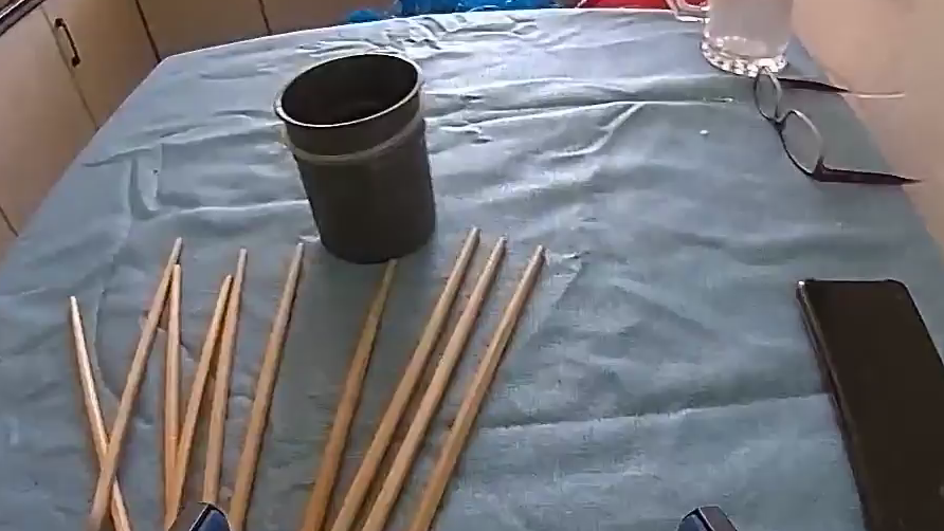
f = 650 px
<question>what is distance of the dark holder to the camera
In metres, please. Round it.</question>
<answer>0.31 m</answer>
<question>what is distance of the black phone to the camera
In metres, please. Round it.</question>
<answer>0.24 m</answer>
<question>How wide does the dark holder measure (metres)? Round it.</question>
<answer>0.07 m</answer>
